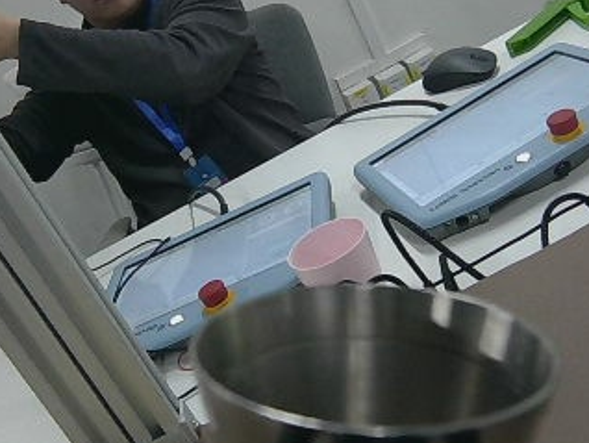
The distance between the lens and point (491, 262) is 0.747 m.
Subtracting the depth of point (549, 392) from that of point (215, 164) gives 1.245 m.
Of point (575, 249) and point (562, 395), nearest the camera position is point (562, 395).
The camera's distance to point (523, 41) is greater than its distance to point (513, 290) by 0.591 m.
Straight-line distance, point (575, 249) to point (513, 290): 0.048 m.
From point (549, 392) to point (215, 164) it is 1.267 m.
